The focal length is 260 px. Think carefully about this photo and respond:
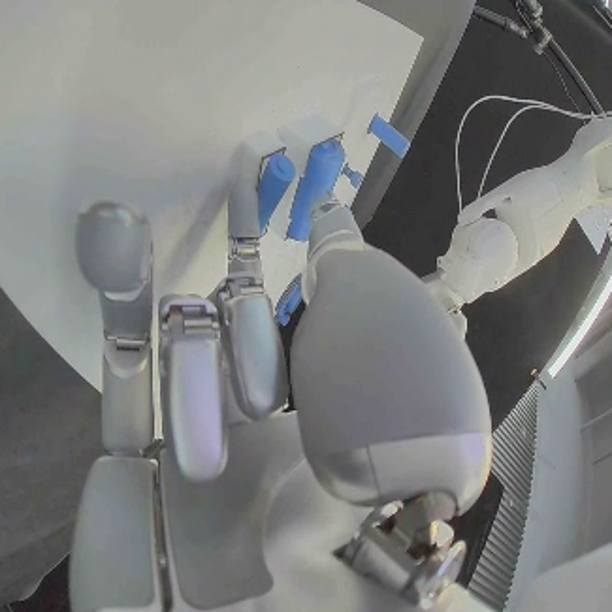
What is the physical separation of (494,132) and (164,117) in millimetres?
773

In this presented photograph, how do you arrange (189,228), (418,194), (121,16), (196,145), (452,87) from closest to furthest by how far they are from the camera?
1. (121,16)
2. (196,145)
3. (189,228)
4. (452,87)
5. (418,194)

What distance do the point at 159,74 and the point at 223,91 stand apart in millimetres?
29

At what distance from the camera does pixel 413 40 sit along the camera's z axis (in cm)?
20.1

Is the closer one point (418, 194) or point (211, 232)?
point (211, 232)

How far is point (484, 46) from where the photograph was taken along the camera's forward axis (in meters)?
0.411

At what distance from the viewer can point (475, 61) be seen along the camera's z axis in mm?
442

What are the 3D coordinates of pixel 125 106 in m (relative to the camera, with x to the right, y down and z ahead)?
(-0.053, -0.046, 0.052)

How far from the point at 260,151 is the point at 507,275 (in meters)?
0.352

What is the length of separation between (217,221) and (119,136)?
0.071m

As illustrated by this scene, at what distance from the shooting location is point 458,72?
47.7cm

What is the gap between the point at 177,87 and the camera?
0.207 ft

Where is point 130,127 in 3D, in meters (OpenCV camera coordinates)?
(-0.054, -0.043, 0.058)

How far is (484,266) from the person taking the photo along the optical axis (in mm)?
307

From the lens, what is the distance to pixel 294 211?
0.162 metres

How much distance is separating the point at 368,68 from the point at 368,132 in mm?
78

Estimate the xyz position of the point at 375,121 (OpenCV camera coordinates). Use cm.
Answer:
(7.2, -14.4, 21.9)

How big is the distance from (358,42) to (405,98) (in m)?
0.240

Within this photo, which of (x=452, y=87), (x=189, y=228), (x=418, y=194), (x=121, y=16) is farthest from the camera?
(x=418, y=194)

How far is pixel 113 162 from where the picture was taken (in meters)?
0.060

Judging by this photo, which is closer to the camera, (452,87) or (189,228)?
(189,228)

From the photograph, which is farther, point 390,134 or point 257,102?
point 390,134

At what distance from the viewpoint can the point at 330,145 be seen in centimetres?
13.8
